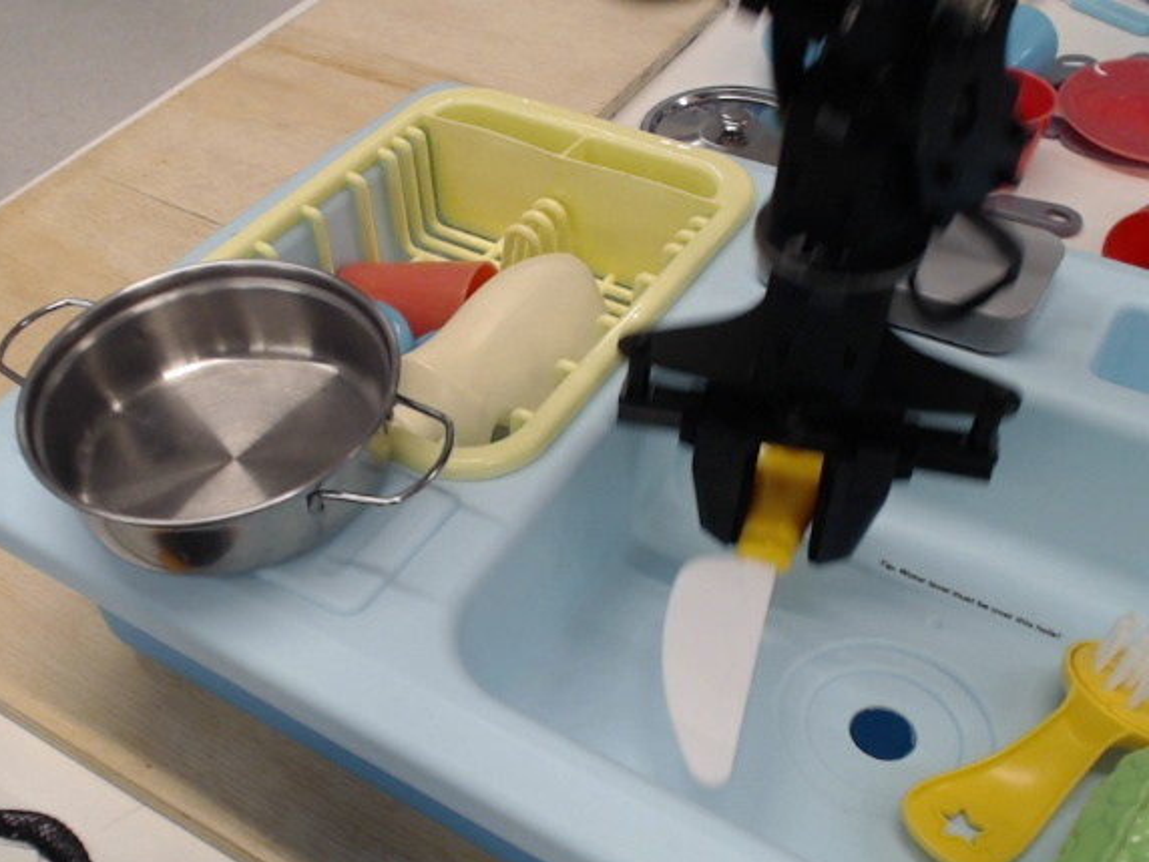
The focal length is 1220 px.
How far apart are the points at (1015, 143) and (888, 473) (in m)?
0.091
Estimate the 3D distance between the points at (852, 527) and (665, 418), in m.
0.061
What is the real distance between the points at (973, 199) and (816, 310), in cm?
4.3
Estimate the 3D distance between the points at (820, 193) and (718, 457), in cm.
8.6
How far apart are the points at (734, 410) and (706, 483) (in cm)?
2.4
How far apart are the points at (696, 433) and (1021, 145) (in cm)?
10.8
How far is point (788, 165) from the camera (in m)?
0.280
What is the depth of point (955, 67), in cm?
23.8
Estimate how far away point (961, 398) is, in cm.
31.4
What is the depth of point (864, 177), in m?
0.263
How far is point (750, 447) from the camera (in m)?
0.336
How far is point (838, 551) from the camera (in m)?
0.354
